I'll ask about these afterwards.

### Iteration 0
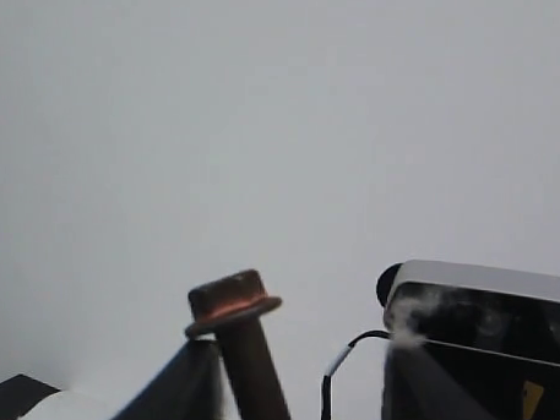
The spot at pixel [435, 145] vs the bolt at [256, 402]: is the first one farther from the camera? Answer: Yes
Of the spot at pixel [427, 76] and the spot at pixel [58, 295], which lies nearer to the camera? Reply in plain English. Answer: The spot at pixel [427, 76], I think.

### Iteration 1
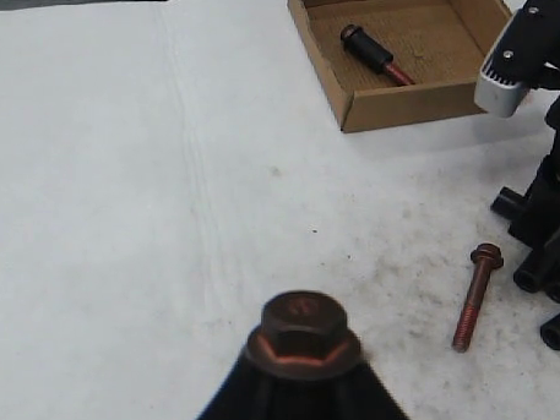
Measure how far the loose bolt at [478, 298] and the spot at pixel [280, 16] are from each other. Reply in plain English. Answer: ~289mm
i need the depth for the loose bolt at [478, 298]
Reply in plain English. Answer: I'd estimate 370mm.
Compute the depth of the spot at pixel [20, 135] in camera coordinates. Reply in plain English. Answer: Maybe 415mm.
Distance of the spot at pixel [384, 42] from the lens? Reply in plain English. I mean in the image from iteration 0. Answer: I'd say 577mm.
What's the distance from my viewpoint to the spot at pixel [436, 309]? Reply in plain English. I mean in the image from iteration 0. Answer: About 211mm.
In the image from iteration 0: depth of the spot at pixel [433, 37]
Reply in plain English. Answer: Close to 562mm.
